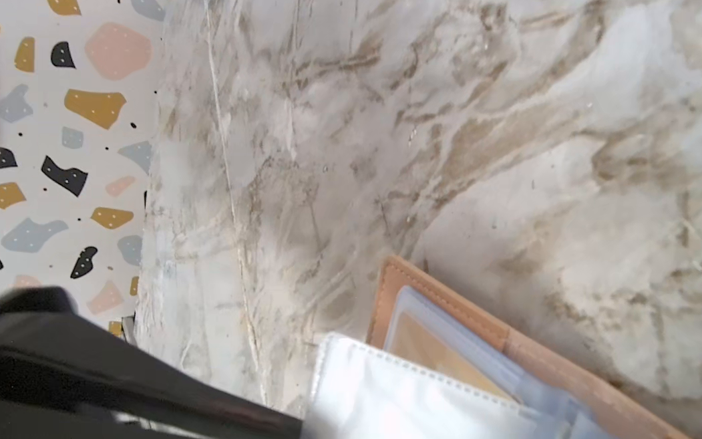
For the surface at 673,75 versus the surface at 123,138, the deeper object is the surface at 123,138.
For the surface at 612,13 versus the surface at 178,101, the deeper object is the surface at 178,101.
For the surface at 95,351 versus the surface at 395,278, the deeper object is the surface at 395,278.
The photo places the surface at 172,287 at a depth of 461mm.
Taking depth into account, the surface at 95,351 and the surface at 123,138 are 555mm apart.
